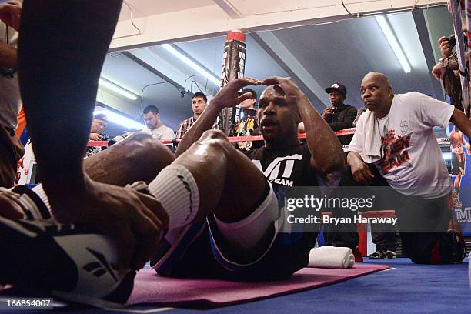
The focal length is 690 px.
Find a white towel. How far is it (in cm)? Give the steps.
Pixel: (372, 139)
Edges: (371, 111), (372, 162)
Size in the image = sqrt((372 - 371)^2 + (162 - 111)^2) = 51 px
True size ≈ 35.7 cm
Depth = focal length * true size / size in the image = 690 * 35.7 / 51 = 483.0 cm
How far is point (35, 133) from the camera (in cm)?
196.6
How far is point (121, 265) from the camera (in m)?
2.073
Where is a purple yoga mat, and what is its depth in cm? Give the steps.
Pixel: (234, 289)
Edges: (130, 296), (386, 268)
Size in the image = sqrt((386 - 130)^2 + (296 - 268)^2) = 258 px
True size ≈ 101.1 cm
Depth = focal length * true size / size in the image = 690 * 101.1 / 258 = 270.4 cm
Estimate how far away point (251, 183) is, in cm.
269.6
